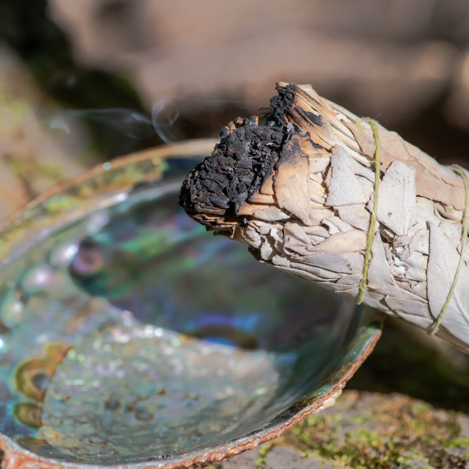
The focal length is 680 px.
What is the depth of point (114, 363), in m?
0.193
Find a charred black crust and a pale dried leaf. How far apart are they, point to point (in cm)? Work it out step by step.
Charred black crust: pixel (238, 162), depth ≈ 13.5 cm
Pale dried leaf: pixel (293, 180), depth ≈ 13.1 cm
Offset in the image plane ≈ 1.1 cm
Depth offset = 13.5 - 13.1 = 0.4 cm
Distance = sqrt(offset in the image plane^2 + depth offset^2) = sqrt(1.1^2 + 0.4^2) = 1.2 cm
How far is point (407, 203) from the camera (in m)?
0.139
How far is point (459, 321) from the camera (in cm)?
14.7
